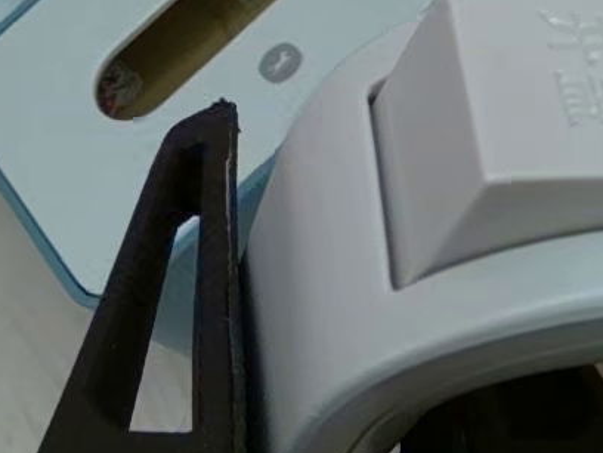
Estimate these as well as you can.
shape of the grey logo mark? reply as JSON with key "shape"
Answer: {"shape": "round"}
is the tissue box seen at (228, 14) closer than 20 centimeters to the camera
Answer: no
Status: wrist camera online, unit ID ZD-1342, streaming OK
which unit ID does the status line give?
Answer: ZD-1342
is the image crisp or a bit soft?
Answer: a bit soft
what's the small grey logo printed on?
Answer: the pale blue box's top
